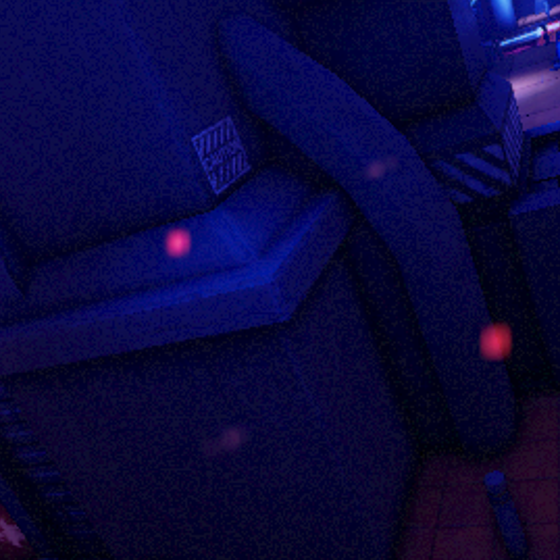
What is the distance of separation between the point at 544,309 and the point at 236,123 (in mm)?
4737

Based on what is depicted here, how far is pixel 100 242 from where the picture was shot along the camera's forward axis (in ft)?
23.8

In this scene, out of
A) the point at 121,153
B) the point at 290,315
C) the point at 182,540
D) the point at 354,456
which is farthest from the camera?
the point at 182,540

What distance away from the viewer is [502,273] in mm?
8865

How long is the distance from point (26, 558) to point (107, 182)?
6.85 meters

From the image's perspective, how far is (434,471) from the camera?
28.5ft

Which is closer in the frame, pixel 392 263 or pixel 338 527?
pixel 338 527

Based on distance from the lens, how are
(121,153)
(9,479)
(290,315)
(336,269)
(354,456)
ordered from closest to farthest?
(290,315) < (121,153) < (354,456) < (336,269) < (9,479)

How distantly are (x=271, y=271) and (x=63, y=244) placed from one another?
2.74 meters

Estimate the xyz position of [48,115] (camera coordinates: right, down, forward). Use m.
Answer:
(-2.25, -1.61, 6.70)

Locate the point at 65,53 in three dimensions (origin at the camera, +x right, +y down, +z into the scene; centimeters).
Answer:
(-197, -210, 631)

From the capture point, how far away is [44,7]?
20.2ft

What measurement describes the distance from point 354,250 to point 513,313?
264 cm

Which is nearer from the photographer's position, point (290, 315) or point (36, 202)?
point (290, 315)

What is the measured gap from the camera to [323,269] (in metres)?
6.81

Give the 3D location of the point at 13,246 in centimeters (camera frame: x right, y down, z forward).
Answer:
(-295, -37, 762)

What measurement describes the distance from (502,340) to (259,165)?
439 centimetres

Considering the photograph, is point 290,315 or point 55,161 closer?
point 290,315

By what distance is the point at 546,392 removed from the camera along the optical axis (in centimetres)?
921

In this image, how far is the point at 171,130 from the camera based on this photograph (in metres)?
6.29

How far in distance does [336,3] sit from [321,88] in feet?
7.03

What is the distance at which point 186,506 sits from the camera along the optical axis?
26.5 feet

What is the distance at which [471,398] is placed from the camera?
8.19 m
